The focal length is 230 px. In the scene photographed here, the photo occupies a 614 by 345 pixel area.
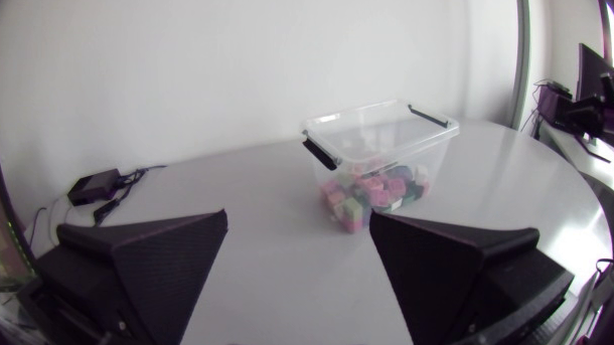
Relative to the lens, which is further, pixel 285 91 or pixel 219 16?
pixel 285 91

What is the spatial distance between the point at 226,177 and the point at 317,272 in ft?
1.253

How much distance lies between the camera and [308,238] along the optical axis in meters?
0.416

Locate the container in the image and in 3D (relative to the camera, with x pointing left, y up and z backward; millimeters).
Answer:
(389, 140), at (-205, 78, -539)

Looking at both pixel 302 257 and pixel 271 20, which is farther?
pixel 271 20

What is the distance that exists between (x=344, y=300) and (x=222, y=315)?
190mm

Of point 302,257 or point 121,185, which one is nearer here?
point 302,257

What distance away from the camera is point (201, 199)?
0.533m

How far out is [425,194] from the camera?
473 millimetres

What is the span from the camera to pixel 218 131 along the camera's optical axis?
69.2 cm

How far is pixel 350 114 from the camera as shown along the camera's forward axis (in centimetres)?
46.4

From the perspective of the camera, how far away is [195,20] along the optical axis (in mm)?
487

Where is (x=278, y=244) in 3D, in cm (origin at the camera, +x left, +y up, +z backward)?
(5.2, -13.6, -40.9)

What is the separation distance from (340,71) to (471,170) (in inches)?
19.94

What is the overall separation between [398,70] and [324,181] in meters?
0.561

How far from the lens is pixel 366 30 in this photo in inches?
24.40

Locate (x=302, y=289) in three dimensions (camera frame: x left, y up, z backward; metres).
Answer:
(0.006, -0.187, -0.331)

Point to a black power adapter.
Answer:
[94,185]

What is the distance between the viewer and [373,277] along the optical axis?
334 millimetres
